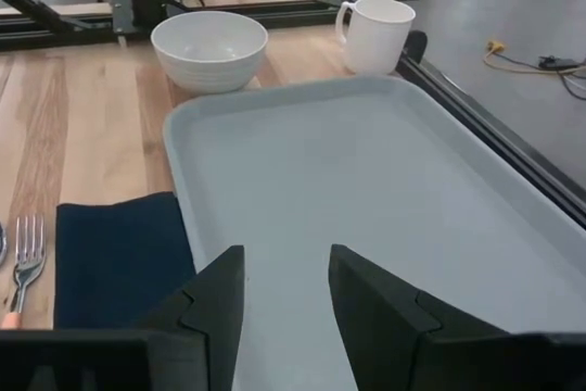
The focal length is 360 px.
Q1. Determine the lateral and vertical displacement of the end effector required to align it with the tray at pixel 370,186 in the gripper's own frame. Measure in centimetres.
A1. 11.6 centimetres right, 7.0 centimetres down

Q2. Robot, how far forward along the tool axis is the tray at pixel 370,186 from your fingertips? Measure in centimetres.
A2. Roughly 27.3 centimetres

